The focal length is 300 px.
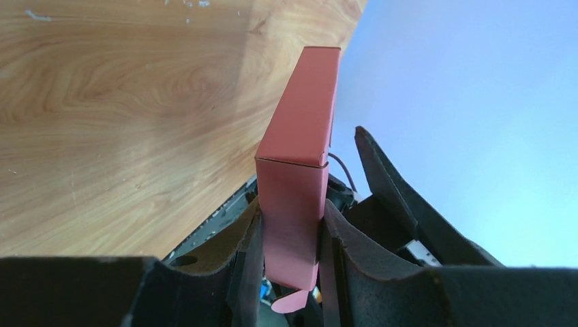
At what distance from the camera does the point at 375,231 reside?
0.22m

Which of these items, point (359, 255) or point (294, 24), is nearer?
point (359, 255)

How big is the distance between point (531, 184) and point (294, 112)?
0.80 meters

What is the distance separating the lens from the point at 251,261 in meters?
0.09

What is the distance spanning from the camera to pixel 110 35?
0.351 feet

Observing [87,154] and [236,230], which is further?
[87,154]

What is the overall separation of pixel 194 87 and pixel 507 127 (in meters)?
0.74

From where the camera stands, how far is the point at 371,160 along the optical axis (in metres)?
0.19

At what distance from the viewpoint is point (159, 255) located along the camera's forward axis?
24.9 cm

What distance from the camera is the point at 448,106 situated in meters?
0.69

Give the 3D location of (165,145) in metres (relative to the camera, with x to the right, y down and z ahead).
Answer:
(-0.077, -0.013, 0.177)

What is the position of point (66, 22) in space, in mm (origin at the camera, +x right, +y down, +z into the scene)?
(-71, -45, 91)

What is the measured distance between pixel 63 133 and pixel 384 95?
0.71m

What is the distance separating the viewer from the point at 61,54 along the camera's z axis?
3.69 inches

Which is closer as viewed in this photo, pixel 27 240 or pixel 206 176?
pixel 27 240

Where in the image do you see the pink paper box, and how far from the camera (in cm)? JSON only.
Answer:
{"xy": [300, 136], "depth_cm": 11.6}

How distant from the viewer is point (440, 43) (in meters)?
0.65

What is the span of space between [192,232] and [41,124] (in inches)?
8.58
